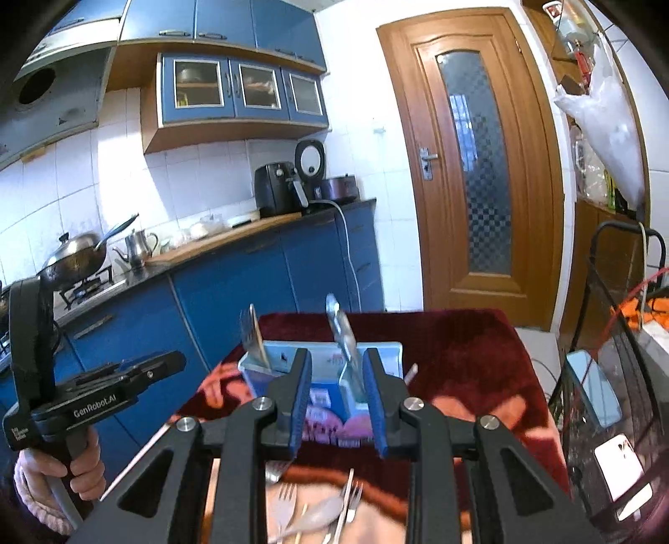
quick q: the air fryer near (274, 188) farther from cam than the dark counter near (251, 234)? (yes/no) yes
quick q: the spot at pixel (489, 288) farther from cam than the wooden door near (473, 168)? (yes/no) yes
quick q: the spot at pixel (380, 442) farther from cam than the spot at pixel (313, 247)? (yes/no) no
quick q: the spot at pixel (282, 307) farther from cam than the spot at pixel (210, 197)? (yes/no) no
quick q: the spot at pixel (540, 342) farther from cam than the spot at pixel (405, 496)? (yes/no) yes
